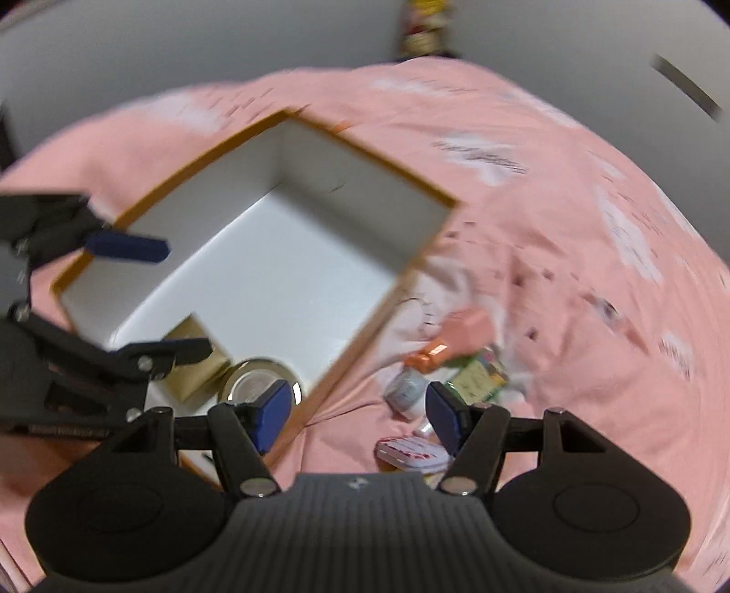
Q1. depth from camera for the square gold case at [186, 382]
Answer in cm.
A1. The camera sees the square gold case at [186, 382] at a depth of 24.9 centimetres.

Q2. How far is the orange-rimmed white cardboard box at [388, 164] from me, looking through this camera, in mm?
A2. From where the picture was taken, the orange-rimmed white cardboard box at [388, 164] is about 305 millimetres away.

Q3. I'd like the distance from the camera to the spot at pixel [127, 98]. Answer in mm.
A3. From the viewpoint of this photo, the spot at pixel [127, 98] is 869 millimetres away.

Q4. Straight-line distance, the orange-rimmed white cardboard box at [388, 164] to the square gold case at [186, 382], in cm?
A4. A string stretched from the orange-rimmed white cardboard box at [388, 164] to the square gold case at [186, 382] would measure 26.3 centimetres.

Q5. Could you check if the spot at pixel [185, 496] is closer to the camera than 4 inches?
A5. Yes

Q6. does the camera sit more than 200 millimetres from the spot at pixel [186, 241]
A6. Yes

